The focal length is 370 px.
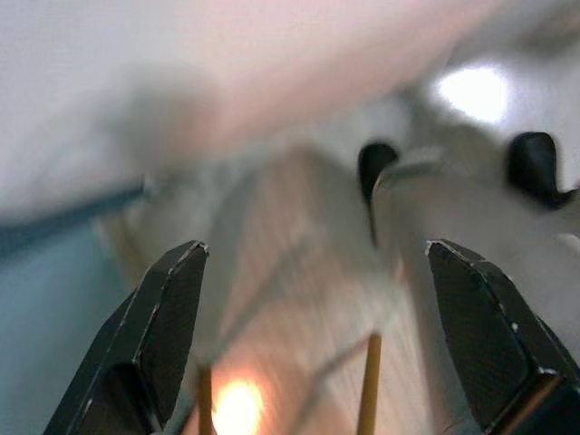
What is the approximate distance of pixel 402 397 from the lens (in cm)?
73.3

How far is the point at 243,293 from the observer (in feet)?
2.34

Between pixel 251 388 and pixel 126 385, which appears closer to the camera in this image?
pixel 126 385

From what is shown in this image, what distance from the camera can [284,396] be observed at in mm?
751

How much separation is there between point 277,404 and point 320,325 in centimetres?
20.1

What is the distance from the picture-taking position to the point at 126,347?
6.7 centimetres

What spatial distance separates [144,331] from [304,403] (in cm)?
79.0

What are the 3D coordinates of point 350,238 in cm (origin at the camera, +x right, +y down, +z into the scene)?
(10.1, 3.9, 65.7)

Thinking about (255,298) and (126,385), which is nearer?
(126,385)

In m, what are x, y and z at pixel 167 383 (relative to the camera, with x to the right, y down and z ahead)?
(-0.027, 0.035, 0.078)

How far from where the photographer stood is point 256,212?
66.4 centimetres

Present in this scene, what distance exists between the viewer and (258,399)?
30.11 inches

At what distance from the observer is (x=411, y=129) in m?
0.60

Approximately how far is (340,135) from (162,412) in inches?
22.53

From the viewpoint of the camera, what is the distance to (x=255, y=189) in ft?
2.14

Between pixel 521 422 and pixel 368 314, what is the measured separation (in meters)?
0.64

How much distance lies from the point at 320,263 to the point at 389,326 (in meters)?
0.18

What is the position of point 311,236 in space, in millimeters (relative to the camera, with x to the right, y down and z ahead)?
(32, 35, 664)

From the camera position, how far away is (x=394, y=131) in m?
0.60

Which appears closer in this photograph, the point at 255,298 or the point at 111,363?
the point at 111,363

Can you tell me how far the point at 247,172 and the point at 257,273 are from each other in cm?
19.1
